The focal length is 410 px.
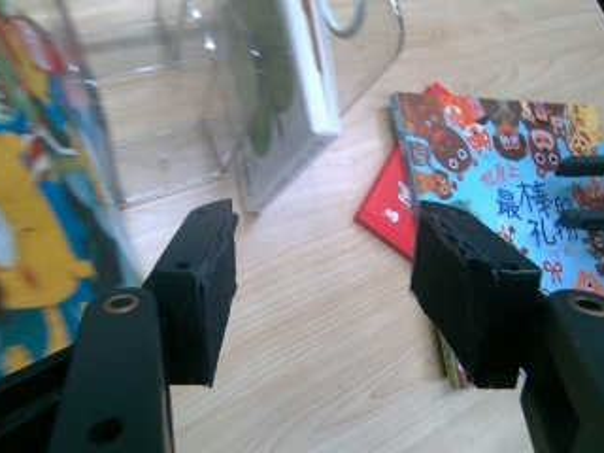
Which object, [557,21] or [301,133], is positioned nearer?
[301,133]

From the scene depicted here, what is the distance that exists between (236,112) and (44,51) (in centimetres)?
13.4

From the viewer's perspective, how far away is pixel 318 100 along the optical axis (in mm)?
200

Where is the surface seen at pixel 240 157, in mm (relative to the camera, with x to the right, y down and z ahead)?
(-46, -52, 307)

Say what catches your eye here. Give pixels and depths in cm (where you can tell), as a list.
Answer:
- red book (385, 214): 34.8 cm
- clear rack (168, 114)
- colourful animal book (508, 161): 40.3 cm

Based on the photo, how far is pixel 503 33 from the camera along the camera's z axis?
0.48 m

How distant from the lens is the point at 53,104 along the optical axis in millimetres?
246

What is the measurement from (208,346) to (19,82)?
8.47 inches

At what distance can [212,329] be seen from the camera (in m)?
0.08

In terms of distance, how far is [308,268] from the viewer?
323mm

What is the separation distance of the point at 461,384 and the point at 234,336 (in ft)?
0.60

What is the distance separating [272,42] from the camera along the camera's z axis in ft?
0.74

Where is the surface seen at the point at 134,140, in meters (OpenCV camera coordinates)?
(-0.124, -0.064, 0.298)

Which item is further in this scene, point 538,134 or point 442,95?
point 538,134

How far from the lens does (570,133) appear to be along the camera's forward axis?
44.8cm

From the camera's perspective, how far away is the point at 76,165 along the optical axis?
0.24 m

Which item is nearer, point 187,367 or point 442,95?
point 187,367

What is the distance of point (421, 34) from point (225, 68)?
0.765 feet
